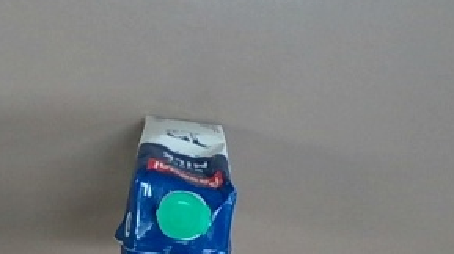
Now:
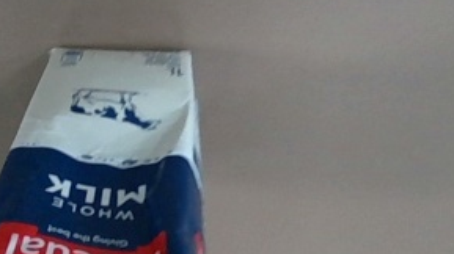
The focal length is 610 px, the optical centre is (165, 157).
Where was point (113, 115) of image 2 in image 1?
[187, 139]
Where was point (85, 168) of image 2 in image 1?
[177, 154]
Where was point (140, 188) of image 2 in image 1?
[204, 163]
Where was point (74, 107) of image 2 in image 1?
[168, 134]
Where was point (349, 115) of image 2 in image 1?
[309, 175]
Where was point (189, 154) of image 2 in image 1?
[226, 157]
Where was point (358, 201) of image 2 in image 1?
[313, 232]
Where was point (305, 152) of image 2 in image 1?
[282, 196]
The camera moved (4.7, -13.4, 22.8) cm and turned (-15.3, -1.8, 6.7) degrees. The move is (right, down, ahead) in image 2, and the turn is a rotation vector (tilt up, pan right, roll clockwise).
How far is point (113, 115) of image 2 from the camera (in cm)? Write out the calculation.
Same point in image 1: (187, 139)
Lens distortion: small
Corrected for the turn = (187, 139) rotated by (15.3, 1.8, -6.7) degrees = (196, -33)
Shift in y = -33 - 115 = -148 px
Pixels from centre = -33 - 157 = -190 px
Depth = (focal length * move down - pixels from centre * move ahead) / shift = (610 * (-13.4) - (-190) * 22.8) / (-148) = (-8174 - (-4332)) / (-148) = -3842 / (-148) = 26.0 cm
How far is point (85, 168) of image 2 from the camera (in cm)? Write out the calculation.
Same point in image 1: (177, 154)
Lens distortion: small
Corrected for the turn = (177, 154) rotated by (15.3, 1.8, -6.7) degrees = (187, -15)
Shift in y = -15 - 168 = -183 px
Pixels from centre = -15 - 157 = -172 px
Depth = (focal length * move down - pixels from centre * move ahead) / shift = (610 * (-13.4) - (-172) * 22.8) / (-183) = (-8174 - (-3921.6)) / (-183) = -4252.4 / (-183) = 23.2 cm
